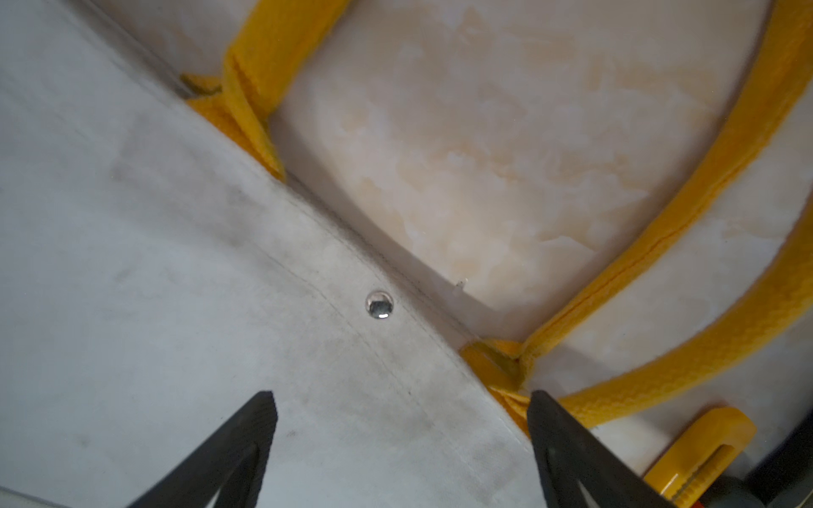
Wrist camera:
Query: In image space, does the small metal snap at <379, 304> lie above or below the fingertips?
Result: The small metal snap at <379, 304> appears above the fingertips in the photo.
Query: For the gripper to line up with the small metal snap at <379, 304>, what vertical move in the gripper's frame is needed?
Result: Looks like 1.2 centimeters up.
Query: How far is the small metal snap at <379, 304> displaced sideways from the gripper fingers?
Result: From here, 1.0 centimeters to the left.
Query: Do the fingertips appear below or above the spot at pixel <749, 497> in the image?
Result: The fingertips appear above the spot at pixel <749, 497> in the image.
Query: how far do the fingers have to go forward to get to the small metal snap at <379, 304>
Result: It's 3.8 centimeters.
